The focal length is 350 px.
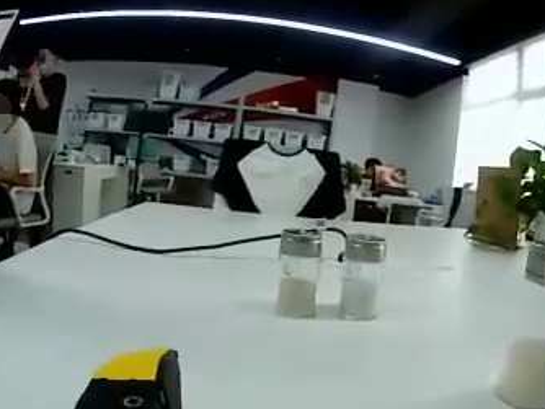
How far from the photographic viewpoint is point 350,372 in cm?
24.3

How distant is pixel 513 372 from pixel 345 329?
17.3 centimetres

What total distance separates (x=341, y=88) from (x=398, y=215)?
100.91 inches

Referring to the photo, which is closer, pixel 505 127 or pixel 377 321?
pixel 377 321

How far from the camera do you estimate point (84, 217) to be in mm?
2856

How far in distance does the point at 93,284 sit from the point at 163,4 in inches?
161.74

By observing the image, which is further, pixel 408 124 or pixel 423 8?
pixel 408 124

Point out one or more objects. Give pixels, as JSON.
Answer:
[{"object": "black cable", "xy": [163, 251]}]

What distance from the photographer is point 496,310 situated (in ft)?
1.18

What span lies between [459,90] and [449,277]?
4.26 m

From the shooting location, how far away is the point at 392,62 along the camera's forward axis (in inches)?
182.89

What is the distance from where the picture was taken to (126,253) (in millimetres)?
521

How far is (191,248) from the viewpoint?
1.835 feet

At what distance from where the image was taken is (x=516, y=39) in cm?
261.9

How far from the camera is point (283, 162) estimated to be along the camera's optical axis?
126.2cm

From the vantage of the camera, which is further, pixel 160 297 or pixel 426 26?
pixel 426 26

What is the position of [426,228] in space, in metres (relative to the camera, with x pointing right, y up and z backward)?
(0.571, -0.094, -1.193)

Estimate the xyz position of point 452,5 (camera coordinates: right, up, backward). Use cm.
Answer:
(163.5, 199.8, -263.3)
